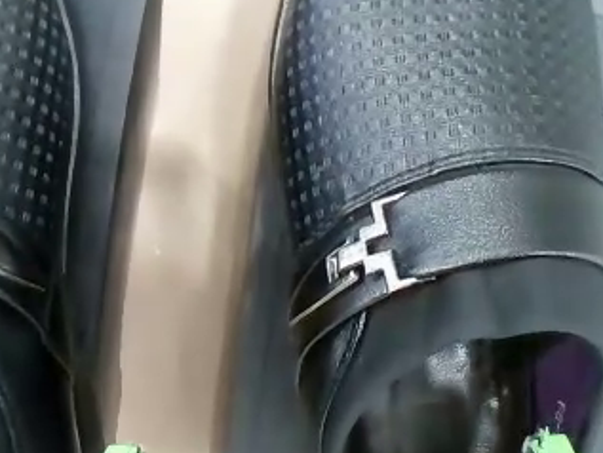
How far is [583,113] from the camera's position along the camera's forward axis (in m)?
0.165

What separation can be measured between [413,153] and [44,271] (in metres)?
0.101

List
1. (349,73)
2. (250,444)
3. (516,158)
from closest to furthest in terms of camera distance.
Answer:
(516,158) < (349,73) < (250,444)

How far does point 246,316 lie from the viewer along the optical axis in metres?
0.230

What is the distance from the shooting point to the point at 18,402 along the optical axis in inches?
6.41

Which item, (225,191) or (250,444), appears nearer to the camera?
(250,444)

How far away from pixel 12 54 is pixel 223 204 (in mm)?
151

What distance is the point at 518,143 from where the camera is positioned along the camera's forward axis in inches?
6.18

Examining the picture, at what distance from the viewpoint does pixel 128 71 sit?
21.0 centimetres

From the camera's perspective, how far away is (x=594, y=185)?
0.156 meters

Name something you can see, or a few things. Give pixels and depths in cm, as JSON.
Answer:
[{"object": "perforated buckle shoe", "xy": [440, 185], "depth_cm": 15.5}]

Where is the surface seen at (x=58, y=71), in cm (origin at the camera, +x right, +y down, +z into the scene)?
(-7.1, -4.6, 19.0)

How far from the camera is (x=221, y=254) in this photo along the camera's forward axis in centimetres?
31.1

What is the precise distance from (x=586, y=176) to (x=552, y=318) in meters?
0.040

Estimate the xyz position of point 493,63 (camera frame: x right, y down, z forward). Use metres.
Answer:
(0.048, -0.041, 0.166)

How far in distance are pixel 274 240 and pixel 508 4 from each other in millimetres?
104

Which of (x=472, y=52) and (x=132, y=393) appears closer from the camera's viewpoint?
(x=472, y=52)

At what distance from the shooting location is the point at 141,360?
304mm
